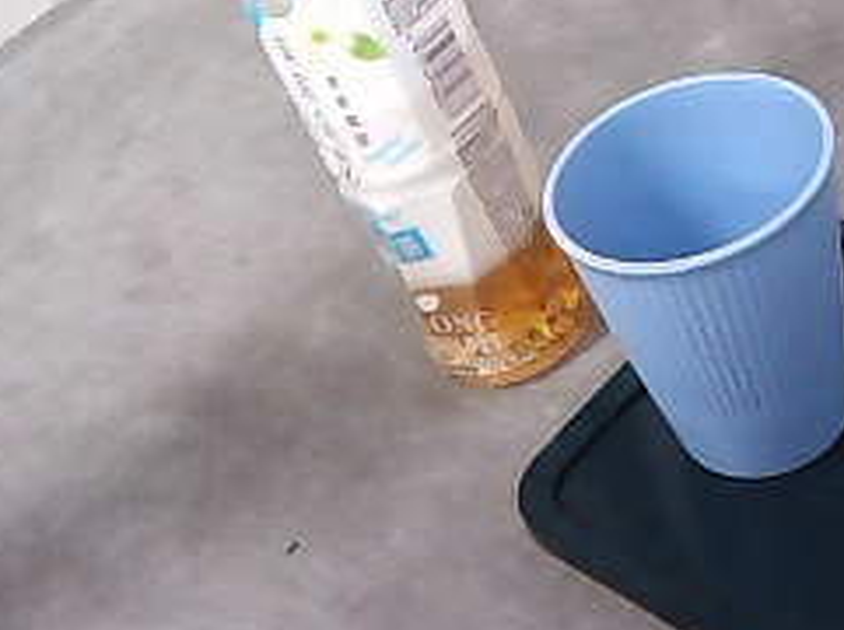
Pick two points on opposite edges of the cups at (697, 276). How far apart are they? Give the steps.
True size ≈ 12.2 cm
Opposite edges: (683, 79), (712, 470)
Apparent size = √((712 - 683)² + (470 - 79)²) = 392 px
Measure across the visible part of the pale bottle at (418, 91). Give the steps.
True size ≈ 6.3 cm
Opposite edges: (314, 141), (492, 57)
Apparent size = √((492 - 314)² + (141 - 57)²) = 197 px
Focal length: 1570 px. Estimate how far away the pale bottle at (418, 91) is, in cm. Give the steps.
Distance from the camera = focal length · true size / apparent size = 1570 · 6.3 / 197 = 50.2 cm
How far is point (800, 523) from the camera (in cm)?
47.7
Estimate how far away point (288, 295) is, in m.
0.657
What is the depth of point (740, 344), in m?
0.444
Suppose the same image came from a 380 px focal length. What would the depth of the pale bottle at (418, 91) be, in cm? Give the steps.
Distance from the camera = focal length · true size / apparent size = 380 · 6.3 / 197 = 12.2 cm
